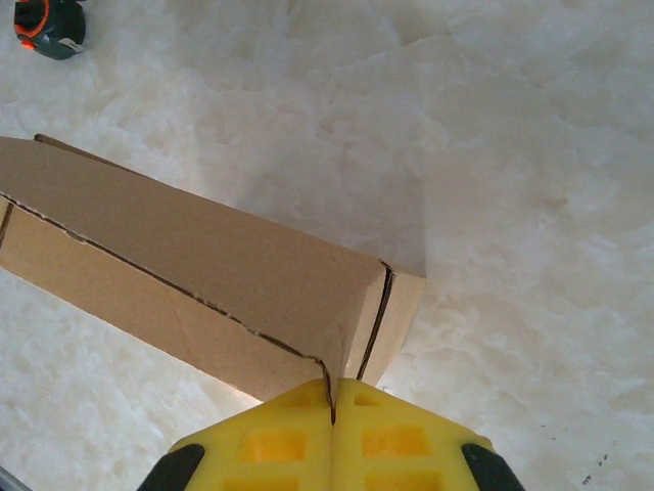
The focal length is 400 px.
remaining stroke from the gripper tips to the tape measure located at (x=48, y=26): 32.5 centimeters
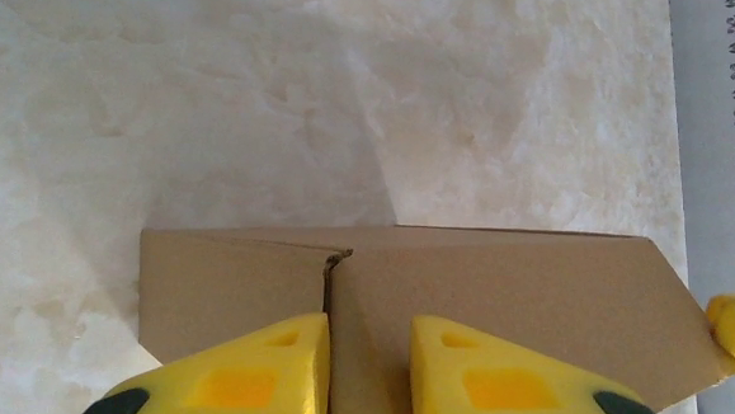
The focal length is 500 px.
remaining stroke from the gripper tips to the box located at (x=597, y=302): 4.1 centimeters
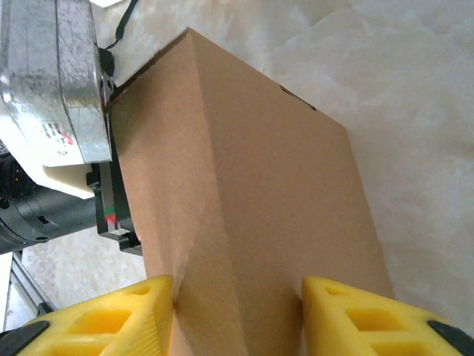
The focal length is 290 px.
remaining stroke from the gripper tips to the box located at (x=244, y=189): 1.0 centimeters
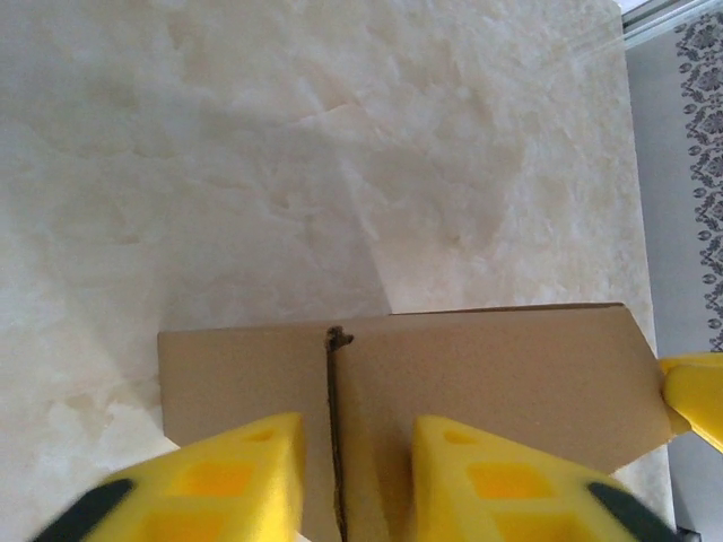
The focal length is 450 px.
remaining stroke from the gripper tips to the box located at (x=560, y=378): 3.8 centimeters
